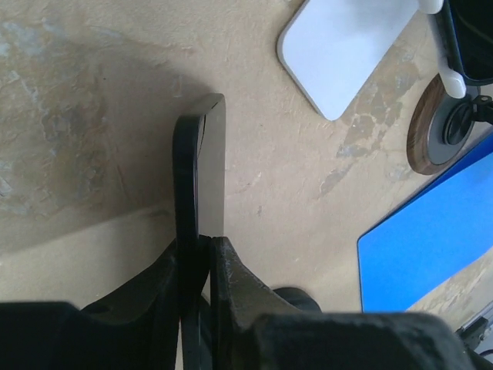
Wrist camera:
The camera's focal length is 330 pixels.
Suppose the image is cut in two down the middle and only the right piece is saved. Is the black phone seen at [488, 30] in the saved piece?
Yes.
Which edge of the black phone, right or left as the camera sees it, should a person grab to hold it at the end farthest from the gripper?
Right.
